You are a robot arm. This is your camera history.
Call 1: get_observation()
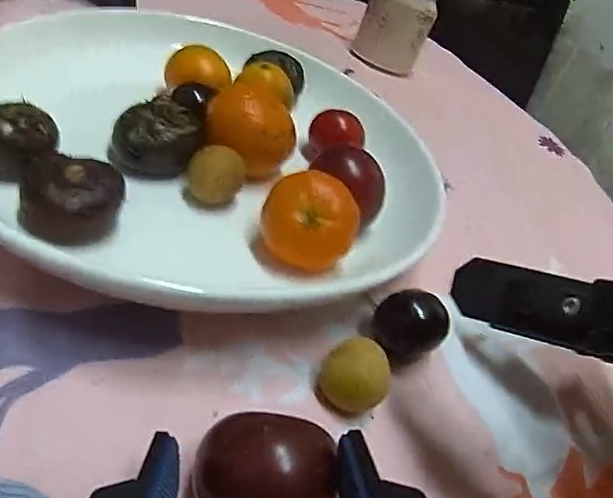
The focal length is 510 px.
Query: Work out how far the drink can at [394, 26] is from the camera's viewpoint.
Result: About 0.45 meters.
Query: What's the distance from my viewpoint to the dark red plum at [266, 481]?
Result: About 0.11 meters.
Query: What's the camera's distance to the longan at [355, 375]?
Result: About 0.16 meters.
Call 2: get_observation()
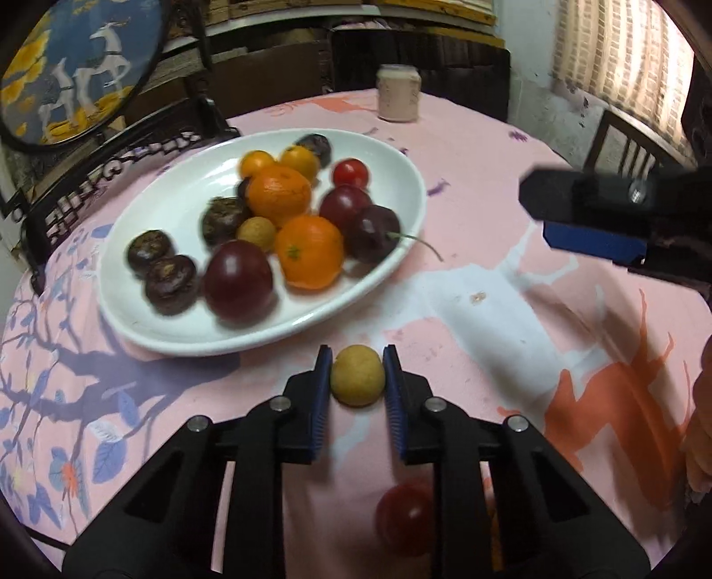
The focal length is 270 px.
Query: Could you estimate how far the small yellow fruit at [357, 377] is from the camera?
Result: About 0.11 meters.
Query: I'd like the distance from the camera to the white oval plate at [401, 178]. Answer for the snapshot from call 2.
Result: About 0.20 meters.
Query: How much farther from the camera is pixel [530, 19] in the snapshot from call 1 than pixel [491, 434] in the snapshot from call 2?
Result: 1.35 meters.
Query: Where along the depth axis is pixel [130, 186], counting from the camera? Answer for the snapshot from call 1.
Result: About 0.21 meters.
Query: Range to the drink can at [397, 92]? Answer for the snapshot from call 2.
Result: About 0.32 meters.
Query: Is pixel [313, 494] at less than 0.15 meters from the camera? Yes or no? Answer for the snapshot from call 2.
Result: Yes.
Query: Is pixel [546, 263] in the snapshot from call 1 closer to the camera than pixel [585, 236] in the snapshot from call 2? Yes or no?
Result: No.
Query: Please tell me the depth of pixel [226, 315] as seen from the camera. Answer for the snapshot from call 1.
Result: About 0.18 meters.
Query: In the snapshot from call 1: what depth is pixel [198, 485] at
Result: About 0.12 meters.
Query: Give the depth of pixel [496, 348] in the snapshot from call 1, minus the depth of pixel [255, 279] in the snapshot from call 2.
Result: 0.11 meters.
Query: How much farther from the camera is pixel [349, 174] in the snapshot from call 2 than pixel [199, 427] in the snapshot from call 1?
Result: 0.04 meters.
